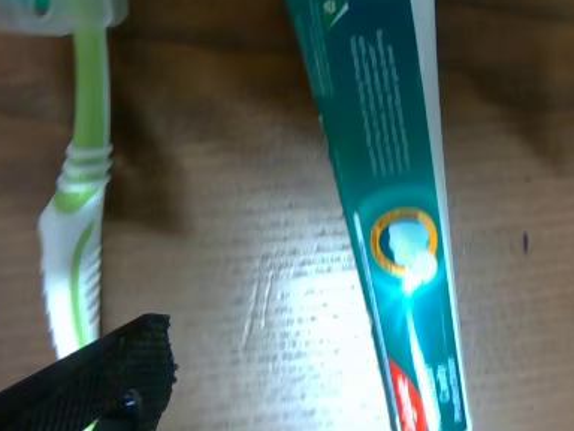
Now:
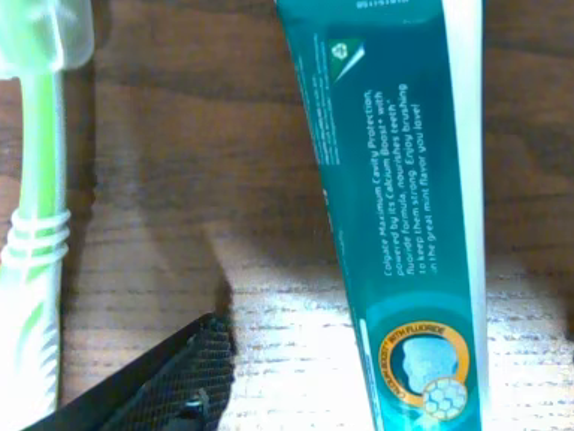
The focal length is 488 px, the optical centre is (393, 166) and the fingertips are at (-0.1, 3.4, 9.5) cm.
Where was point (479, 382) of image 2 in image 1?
[445, 253]
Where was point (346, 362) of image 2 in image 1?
[338, 263]
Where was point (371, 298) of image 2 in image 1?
[362, 194]
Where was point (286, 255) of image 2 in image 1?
[286, 178]
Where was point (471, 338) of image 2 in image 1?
[438, 220]
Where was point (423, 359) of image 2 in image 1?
[404, 238]
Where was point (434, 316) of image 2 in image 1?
[411, 203]
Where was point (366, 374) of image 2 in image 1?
[357, 259]
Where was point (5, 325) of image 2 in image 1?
[62, 242]
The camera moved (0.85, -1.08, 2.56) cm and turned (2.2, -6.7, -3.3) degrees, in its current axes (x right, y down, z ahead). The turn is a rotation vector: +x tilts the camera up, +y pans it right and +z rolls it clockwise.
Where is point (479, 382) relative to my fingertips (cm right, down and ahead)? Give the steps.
Match in image 1: (445, 253)
Lens distortion: small
With the camera's turn undone = (445, 253) rotated by (-2.2, 6.7, 3.3) degrees = (498, 279)
Disparity in y = 279 - 382 = -103 px
Pixels from centre = 279 - 166 = 113 px
Depth = (focal length * move down - pixels from centre * move ahead) / disparity = (488 * (-1.08) - 113 * 2.56) / (-103) = (-527.04 - 289.28) / (-103) = -816.32 / (-103) = 7.9 cm
Right of the camera = (x - centre x) * depth / focal length = (479 - 393) * 7.9 / 488 = 1.4 cm
Down from the camera = (y - centre y) * depth / focal length = (382 - 166) * 7.9 / 488 = 3.5 cm
From the fingertips = (right, down, depth) - fingertips = (1.4, 3.5, 7.9) - (-0.1, 3.4, 9.5) = (1.5, 0.1, -1.6) cm
Would the fingertips close on that exact spot? yes
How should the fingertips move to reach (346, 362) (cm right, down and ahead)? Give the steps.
Match in image 1: (338, 263)
Lens distortion: small
With the camera's turn undone = (338, 263) rotated by (-2.2, 6.7, 3.3) degrees = (389, 280)
Disparity in y = 280 - 362 = -82 px
Pixels from centre = 280 - 166 = 114 px
Depth = (focal length * move down - pixels from centre * move ahead) / disparity = (488 * (-1.08) - 114 * 2.56) / (-82) = (-527.04 - 291.84) / (-82) = -818.88 / (-82) = 10.0 cm
Right of the camera = (x - centre x) * depth / focal length = (346 - 393) * 10.0 / 488 = -1.0 cm
Down from the camera = (y - centre y) * depth / focal length = (362 - 166) * 10.0 / 488 = 4.0 cm
From the fingertips = (right, down, depth) - fingertips = (-1.0, 4.0, 10.0) - (-0.1, 3.4, 9.5) = (-0.9, 0.6, 0.5) cm
Would the fingertips close on that exact spot? yes
